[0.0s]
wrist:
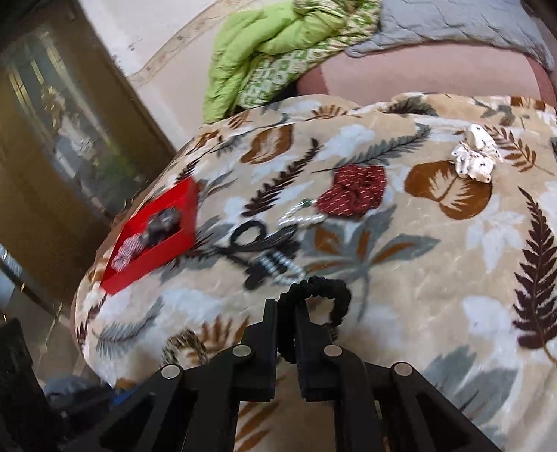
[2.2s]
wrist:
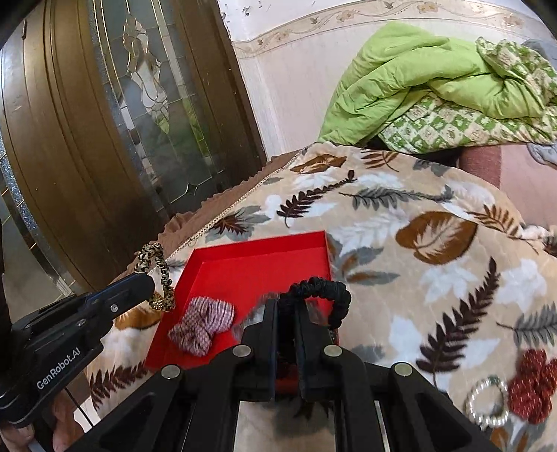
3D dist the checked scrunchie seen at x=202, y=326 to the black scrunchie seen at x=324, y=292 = 8.1 in.
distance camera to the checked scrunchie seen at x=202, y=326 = 10.1 in.
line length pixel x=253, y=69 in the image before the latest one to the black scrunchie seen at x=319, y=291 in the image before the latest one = 29.9 in.
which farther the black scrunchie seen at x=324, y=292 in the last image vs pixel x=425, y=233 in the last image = Pixel x=425, y=233 in the last image.
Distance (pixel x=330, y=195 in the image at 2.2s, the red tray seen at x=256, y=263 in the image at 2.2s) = 8.5 in.
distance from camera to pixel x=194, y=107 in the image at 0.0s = 40.6 in.
